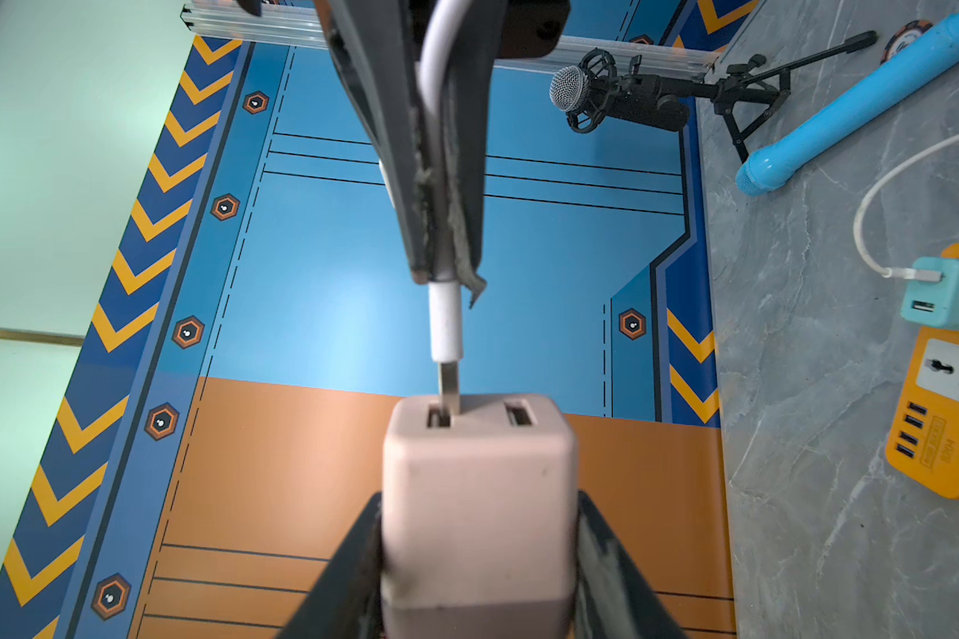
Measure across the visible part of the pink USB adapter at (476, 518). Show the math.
Actual span ≈ 3.8 cm
Edges: (382, 518), (576, 518)
Span in the image = 576 − 382 = 194 px
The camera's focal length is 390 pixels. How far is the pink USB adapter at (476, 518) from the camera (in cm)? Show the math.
Depth = focal length × actual span ÷ span in the image = 390 × 3.8 ÷ 194 = 7.6 cm
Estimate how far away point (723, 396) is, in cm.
53.8
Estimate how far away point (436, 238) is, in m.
0.075
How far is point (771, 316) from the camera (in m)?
0.464
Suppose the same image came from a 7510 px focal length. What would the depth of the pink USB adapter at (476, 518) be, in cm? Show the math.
Depth = focal length × actual span ÷ span in the image = 7510 × 3.8 ÷ 194 = 147.1 cm
